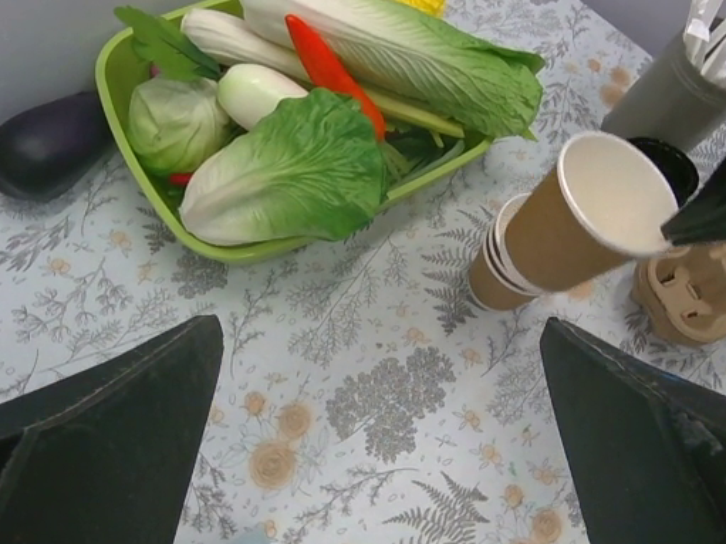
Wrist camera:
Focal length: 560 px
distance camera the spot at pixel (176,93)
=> Around 48.4 centimeters.
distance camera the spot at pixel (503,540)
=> Around 49.3 centimeters.
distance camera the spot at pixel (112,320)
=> Around 51.9 centimeters.
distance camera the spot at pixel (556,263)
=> Around 36.5 centimeters.
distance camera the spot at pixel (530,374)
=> Around 55.5 centimeters.
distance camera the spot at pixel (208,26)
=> Around 51.9 centimeters.
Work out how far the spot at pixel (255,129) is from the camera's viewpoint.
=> It's about 45.4 centimeters away.
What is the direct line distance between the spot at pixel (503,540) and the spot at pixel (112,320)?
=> Estimated: 40.6 centimeters.
